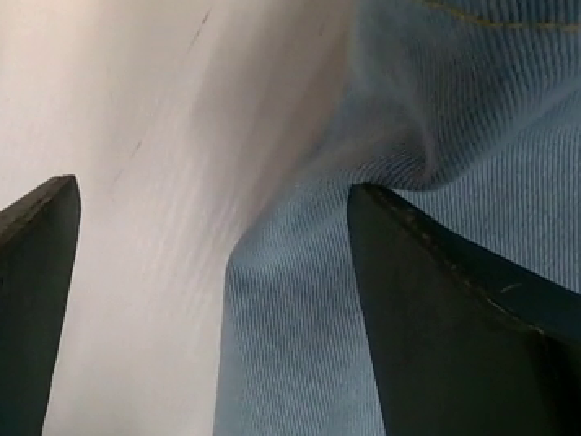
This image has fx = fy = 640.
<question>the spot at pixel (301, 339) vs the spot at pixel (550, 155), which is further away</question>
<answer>spot at pixel (301, 339)</answer>
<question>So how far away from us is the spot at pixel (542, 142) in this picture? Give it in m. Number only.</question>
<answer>0.145</answer>
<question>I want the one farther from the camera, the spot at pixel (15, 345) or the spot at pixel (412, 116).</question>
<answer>spot at pixel (412, 116)</answer>
